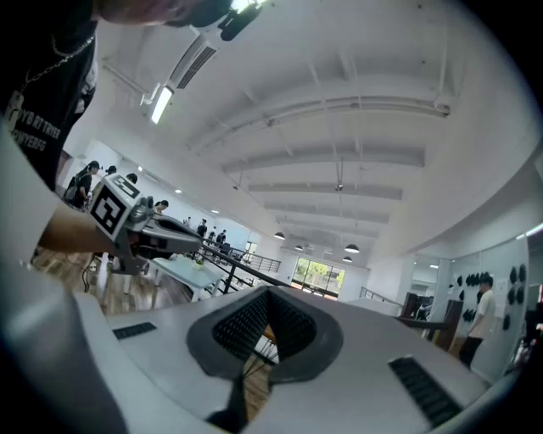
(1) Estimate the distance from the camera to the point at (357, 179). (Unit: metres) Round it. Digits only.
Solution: 2.9
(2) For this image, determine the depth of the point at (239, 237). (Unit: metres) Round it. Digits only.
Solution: 6.1
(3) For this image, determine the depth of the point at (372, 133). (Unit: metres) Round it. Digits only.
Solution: 1.6
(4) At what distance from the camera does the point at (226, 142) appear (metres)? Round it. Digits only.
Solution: 3.0
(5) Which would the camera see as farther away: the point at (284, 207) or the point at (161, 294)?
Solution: point at (284, 207)
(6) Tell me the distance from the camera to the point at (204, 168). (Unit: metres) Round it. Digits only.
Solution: 4.2
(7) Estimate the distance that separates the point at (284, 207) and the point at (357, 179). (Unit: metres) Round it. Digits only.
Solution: 3.5
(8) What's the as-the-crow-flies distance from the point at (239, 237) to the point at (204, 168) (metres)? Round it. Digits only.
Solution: 3.5
